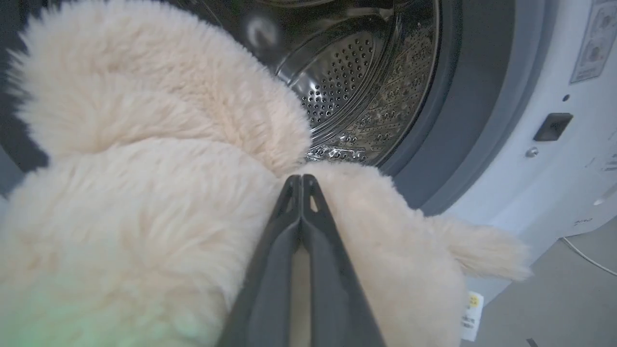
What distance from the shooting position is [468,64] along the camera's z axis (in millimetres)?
158

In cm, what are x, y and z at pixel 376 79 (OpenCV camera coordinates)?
(16.3, -19.5, 52.0)

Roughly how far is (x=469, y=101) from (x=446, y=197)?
77mm

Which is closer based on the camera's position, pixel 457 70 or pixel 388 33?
pixel 457 70

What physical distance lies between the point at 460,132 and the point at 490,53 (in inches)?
2.19

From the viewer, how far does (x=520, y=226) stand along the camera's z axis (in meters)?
0.21

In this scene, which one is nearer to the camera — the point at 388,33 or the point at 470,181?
the point at 470,181

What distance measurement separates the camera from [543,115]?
6.23 inches

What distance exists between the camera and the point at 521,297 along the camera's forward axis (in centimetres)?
52.8

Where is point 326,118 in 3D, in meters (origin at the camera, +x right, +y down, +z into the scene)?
(0.055, -0.118, 0.565)

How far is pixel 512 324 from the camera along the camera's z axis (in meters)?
0.48

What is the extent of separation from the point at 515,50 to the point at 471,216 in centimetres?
15.2

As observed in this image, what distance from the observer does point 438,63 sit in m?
0.19

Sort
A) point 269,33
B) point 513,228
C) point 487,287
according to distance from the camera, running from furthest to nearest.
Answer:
point 269,33 → point 487,287 → point 513,228

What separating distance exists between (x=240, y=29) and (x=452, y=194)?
1.439ft

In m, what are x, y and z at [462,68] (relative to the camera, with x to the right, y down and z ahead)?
(0.114, -0.071, 0.164)

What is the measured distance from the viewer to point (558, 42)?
0.13 metres

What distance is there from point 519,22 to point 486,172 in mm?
113

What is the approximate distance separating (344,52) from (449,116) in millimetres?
375

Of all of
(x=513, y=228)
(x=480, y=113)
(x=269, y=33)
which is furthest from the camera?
(x=269, y=33)

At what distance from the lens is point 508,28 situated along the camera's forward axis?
0.392 ft

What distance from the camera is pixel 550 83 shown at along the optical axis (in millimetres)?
144

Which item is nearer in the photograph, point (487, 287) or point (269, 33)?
point (487, 287)
